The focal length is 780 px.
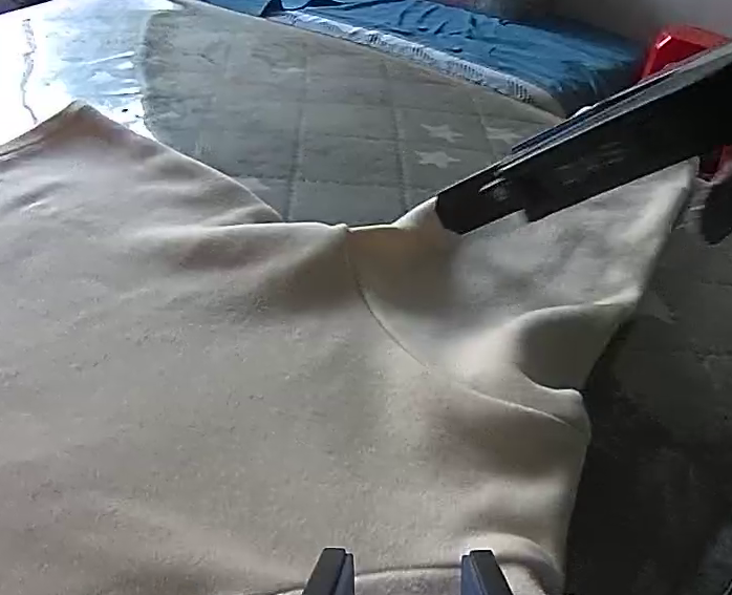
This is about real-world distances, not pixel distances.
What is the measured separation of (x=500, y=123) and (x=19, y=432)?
32.9 cm

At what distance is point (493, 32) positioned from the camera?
1.836 metres

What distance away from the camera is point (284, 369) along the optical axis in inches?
9.27

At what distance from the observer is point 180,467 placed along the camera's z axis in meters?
0.198

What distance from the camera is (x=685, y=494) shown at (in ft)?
0.683

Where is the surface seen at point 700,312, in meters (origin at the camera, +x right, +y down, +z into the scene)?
(0.132, 0.004, 0.291)

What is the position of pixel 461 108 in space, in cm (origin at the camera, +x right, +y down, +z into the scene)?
(5.7, -11.4, 45.9)

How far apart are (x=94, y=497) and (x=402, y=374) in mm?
100

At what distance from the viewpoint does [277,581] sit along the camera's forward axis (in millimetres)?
170

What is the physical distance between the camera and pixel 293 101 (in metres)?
0.445

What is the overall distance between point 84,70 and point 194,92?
93 mm

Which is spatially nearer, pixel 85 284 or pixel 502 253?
pixel 85 284

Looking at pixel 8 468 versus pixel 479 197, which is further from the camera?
pixel 479 197

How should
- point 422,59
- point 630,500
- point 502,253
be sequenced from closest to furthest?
1. point 630,500
2. point 502,253
3. point 422,59

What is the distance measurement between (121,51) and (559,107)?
1189mm

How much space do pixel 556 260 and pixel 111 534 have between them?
0.645 ft

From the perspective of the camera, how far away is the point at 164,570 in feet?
0.555

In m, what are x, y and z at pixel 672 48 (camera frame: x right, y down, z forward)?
(0.667, -0.565, 1.578)

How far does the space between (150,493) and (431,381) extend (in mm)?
91

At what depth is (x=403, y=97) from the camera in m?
0.467

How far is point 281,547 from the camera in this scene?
18.0 cm

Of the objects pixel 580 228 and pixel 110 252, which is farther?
pixel 580 228

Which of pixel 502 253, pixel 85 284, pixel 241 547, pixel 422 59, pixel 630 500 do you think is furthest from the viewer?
pixel 422 59
